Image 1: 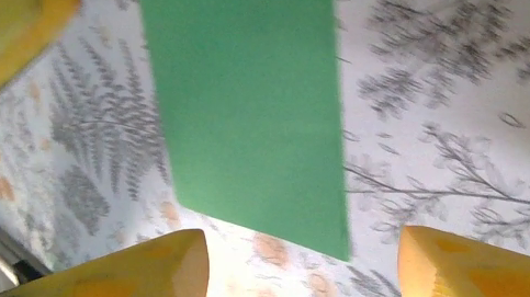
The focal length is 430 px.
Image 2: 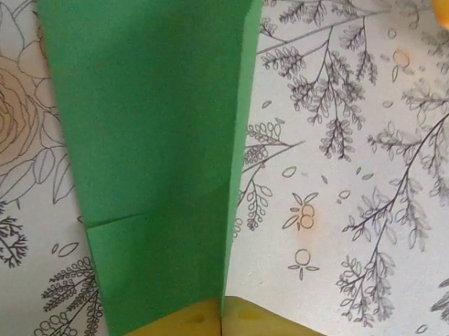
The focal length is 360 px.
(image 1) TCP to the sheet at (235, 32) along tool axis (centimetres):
8.5
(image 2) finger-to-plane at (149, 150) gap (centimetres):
5.6
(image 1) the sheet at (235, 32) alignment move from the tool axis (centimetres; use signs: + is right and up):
(-2.4, +2.2)
